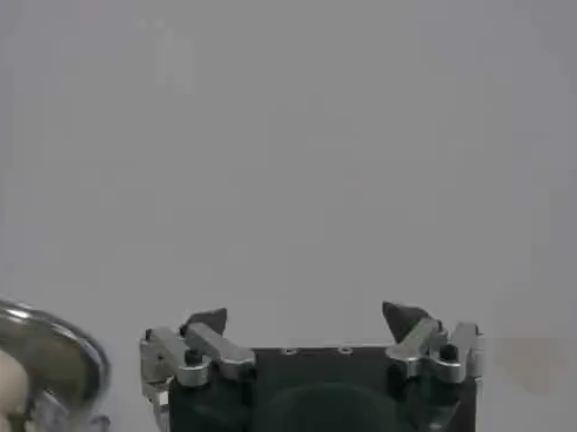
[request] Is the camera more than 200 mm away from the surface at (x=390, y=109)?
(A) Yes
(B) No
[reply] A
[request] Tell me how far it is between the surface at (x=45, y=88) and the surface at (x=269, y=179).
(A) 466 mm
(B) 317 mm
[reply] A
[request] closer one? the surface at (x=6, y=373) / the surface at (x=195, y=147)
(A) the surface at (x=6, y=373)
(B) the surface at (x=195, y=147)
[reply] A
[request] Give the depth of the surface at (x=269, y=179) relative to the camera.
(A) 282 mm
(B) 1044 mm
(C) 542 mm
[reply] C
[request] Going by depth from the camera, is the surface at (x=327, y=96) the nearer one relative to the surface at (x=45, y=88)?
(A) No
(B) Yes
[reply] B
